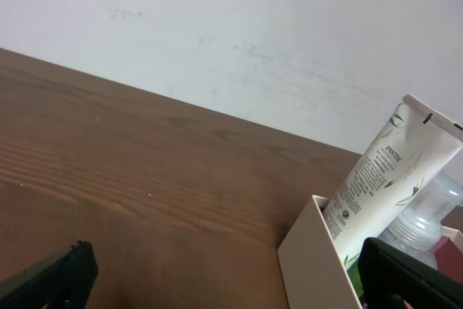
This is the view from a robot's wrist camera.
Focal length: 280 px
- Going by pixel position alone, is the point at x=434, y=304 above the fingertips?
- no
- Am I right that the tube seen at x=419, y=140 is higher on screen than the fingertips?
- yes
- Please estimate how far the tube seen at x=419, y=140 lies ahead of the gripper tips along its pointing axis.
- ~11.8 centimeters
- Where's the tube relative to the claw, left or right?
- right
